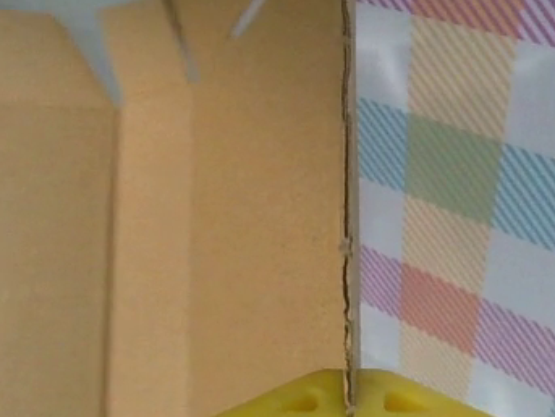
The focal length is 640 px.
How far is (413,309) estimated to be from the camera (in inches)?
26.32

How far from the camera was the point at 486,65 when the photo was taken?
0.46 m

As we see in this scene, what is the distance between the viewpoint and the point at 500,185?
0.51 m

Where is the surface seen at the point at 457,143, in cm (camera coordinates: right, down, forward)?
(14.9, -5.4, 51.3)

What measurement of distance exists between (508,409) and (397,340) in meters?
0.14

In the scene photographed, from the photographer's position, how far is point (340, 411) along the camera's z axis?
7.8cm

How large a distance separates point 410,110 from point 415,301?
0.741 feet

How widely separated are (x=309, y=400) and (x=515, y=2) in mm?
404

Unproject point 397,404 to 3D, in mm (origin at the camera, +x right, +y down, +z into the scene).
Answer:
(15, 25, 81)

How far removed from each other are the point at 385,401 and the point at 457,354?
0.62m

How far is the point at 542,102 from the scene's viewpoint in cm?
44.0

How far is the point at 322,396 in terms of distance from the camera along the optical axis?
83 millimetres

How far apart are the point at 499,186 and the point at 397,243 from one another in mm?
147

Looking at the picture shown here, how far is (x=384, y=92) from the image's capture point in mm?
535

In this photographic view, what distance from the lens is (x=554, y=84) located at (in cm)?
42.7

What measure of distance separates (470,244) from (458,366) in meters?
0.17

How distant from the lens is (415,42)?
487mm

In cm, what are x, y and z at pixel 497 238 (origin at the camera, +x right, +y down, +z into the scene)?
(19.1, 2.6, 53.8)
